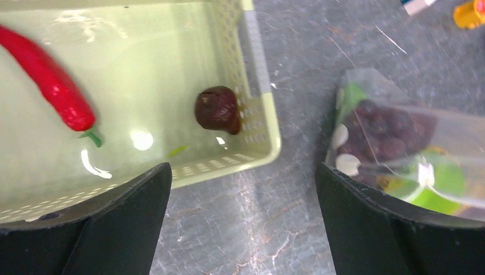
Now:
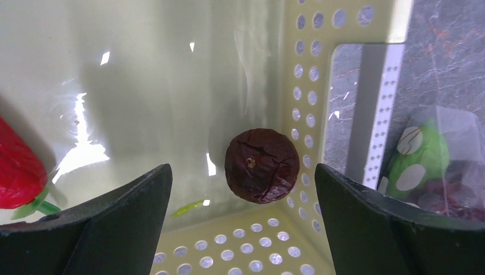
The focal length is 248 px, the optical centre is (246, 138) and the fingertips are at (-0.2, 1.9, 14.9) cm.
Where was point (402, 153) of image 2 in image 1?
[338, 109]
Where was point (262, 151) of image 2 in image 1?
[210, 93]
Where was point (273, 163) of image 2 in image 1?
[217, 97]
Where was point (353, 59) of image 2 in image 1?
[272, 50]
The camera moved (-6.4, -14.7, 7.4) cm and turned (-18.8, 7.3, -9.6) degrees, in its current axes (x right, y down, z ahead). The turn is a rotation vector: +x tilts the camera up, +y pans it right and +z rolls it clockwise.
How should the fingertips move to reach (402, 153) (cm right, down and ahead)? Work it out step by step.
Match in image 1: (338, 109)
Lens distortion: small
Corrected for the turn = (338, 109) rotated by (18.8, -7.3, 9.6) degrees = (320, 38)
Shift in y = 38 - 153 = -115 px
Pixels from centre = 38 - 138 = -100 px
Depth = (focal length * move down - pixels from centre * move ahead) / shift = (248 * (-14.7) - (-100) * 7.4) / (-115) = (-3645.6 - (-740)) / (-115) = -2905.6 / (-115) = 25.3 cm
Right of the camera ≈ 16.1 cm
Down from the camera ≈ 1.6 cm
Offset = (right, down, depth) - fingertips = (16.1, 1.6, 25.3) - (-0.2, 1.9, 14.9) = (16.3, -0.3, 10.4) cm
Between the fingers? no
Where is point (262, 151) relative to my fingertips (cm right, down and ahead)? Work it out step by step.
Match in image 1: (210, 93)
Lens distortion: small
Corrected for the turn = (210, 93) rotated by (18.8, -7.3, 9.6) degrees = (187, -12)
Shift in y = -12 - 151 = -163 px
Pixels from centre = -12 - 138 = -150 px
Depth = (focal length * move down - pixels from centre * move ahead) / shift = (248 * (-14.7) - (-150) * 7.4) / (-163) = (-3645.6 - (-1110)) / (-163) = -2535.6 / (-163) = 15.6 cm
Right of the camera = (x - centre x) * depth / focal length = (262 - 246) * 15.6 / 248 = 1.0 cm
Down from the camera = (y - centre y) * depth / focal length = (151 - 138) * 15.6 / 248 = 0.8 cm
Offset = (right, down, depth) - fingertips = (1.0, 0.8, 15.6) - (-0.2, 1.9, 14.9) = (1.2, -1.1, 0.7) cm
Between the fingers? maybe
